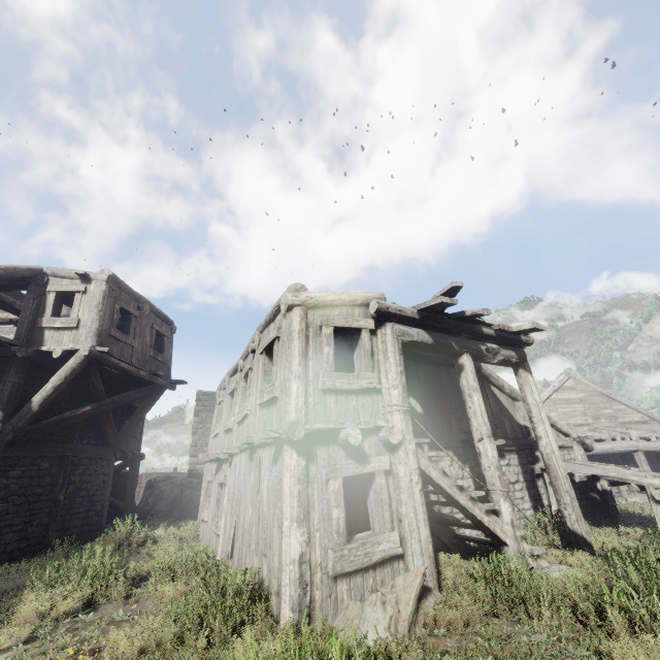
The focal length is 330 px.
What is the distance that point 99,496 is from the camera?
42.1 feet

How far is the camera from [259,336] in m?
8.41

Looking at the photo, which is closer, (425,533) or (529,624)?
(529,624)

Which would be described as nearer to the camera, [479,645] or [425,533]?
[479,645]

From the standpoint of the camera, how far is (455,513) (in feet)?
28.7

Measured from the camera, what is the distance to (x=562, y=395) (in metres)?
18.9

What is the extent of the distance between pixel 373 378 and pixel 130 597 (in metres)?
6.19

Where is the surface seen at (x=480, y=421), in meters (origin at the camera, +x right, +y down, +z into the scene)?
(3.37, 2.05, 7.41)

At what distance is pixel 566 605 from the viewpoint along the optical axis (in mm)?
4551

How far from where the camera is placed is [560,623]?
14.7ft

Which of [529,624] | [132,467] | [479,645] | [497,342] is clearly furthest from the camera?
[132,467]

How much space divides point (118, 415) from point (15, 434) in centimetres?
482

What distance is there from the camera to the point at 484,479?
711cm

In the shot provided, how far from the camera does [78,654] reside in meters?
4.28

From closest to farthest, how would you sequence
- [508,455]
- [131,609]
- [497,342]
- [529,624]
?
[529,624], [131,609], [497,342], [508,455]

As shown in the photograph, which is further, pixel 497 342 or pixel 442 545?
pixel 497 342

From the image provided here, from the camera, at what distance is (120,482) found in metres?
16.8

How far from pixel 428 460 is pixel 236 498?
4461mm

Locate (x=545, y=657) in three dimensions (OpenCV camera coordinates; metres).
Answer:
(2.39, 3.64, 3.67)

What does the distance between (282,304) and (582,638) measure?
641 cm

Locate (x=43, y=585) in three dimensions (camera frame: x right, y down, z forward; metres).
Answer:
(-5.51, 4.92, 6.36)

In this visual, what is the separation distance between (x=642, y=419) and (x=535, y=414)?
50.9 feet

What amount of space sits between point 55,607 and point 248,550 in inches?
120
